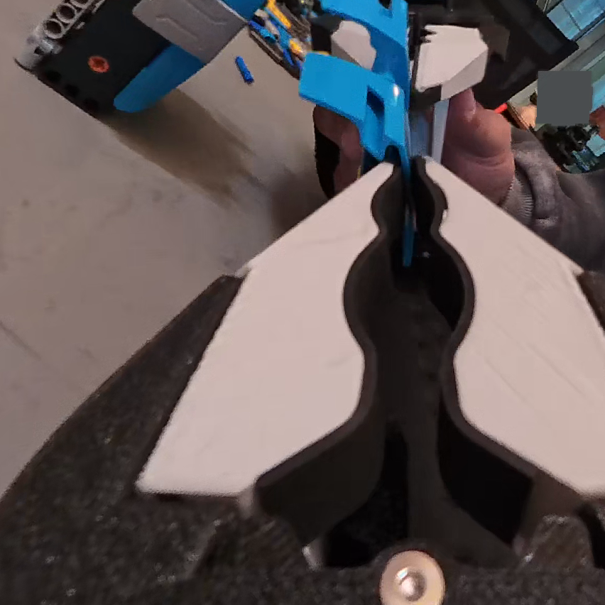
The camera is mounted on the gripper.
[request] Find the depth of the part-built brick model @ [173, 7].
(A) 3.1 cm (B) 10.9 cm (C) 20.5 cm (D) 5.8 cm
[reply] (C)
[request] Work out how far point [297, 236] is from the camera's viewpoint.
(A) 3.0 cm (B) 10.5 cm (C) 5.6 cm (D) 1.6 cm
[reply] (B)
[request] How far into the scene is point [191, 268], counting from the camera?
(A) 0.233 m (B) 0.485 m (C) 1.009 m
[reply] (A)
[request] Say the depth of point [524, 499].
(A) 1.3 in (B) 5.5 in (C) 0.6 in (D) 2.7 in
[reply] (D)
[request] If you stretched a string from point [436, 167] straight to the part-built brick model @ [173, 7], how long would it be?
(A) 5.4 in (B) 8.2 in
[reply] (A)
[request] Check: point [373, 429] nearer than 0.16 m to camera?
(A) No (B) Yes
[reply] (B)
